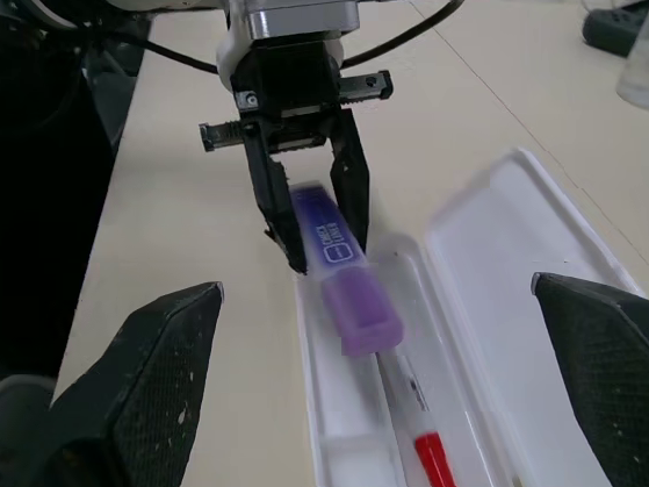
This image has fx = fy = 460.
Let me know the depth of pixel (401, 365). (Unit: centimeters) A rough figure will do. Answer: 26
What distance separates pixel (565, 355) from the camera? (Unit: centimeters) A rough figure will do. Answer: 9
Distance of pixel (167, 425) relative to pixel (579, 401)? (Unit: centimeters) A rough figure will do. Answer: 7
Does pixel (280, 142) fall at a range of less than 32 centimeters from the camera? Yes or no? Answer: Yes
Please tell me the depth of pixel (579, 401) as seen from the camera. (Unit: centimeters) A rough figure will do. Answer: 8
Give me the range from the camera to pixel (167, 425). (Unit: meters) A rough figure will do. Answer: 0.07
